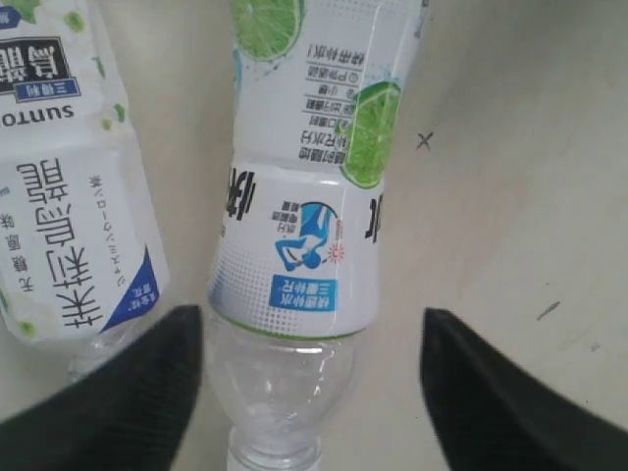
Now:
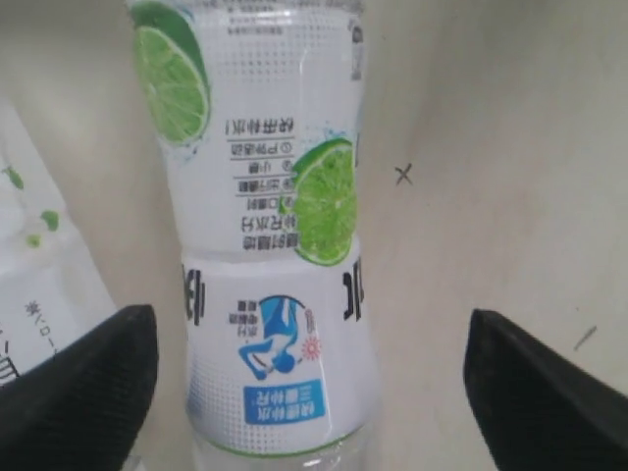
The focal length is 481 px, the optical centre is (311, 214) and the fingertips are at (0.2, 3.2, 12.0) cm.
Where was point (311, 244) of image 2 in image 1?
[353, 166]
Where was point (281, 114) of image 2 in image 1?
[356, 48]
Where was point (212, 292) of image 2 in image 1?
[260, 192]
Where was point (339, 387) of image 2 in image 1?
[349, 292]
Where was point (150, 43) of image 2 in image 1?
out of view
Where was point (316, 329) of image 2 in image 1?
[343, 237]
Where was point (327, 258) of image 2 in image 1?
[362, 182]
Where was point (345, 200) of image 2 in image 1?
[386, 138]
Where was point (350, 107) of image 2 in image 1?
[407, 59]
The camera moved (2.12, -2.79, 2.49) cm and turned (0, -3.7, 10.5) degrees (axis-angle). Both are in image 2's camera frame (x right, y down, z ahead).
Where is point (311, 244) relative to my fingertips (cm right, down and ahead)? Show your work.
In image 1: (353, 166)
Lens distortion: small
Without the rotation = (353, 166) rotated by (0, 3.7, -10.5) degrees = (375, 156)
Shift in y = 156 − 244 = -88 px
Pixels from centre = 156 − 214 = -58 px
Depth = (focal length × move down − pixels from centre × move ahead) ÷ shift = (481 × (-2.79) − (-58) × 2.49) ÷ (-88) = (-1341.99 − (-144.42)) ÷ (-88) = -1197.57 ÷ (-88) = 13.6 cm
Right of the camera = (x − centre x) × depth ÷ focal length = (311 − 311) × 13.6 ÷ 481 = 0.0 cm
Down from the camera = (y − centre y) × depth ÷ focal length = (244 − 214) × 13.6 ÷ 481 = 0.8 cm
Offset = (right, down, depth) − fingertips = (0.0, 0.8, 13.6) − (0.2, 3.2, 12.0) = (-0.2, -2.4, 1.6) cm
Between the fingers? no
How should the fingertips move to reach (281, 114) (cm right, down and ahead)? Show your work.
In image 1: (356, 48)
Lens distortion: small
Without the rotation = (356, 48) rotated by (0, 3.7, -10.5) degrees = (356, 39)
Shift in x = 356 − 281 = 75 px
Pixels from centre = 356 − 311 = 45 px
Depth = (focal length × move right − pixels from centre × move ahead) ÷ shift = (481 × 2.12 − 45 × 2.49) ÷ 75 = (1019.72 − 112.05) ÷ 75 = 907.67 ÷ 75 = 12.1 cm
Right of the camera = (x − centre x) × depth ÷ focal length = (281 − 311) × 12.1 ÷ 481 = -0.8 cm
Down from the camera = (y − centre y) × depth ÷ focal length = (114 − 214) × 12.1 ÷ 481 = -2.5 cm
Offset = (right, down, depth) − fingertips = (-0.8, -2.5, 12.1) − (0.2, 3.2, 12.0) = (-1.0, -5.7, 0.1) cm
Between the fingers? no
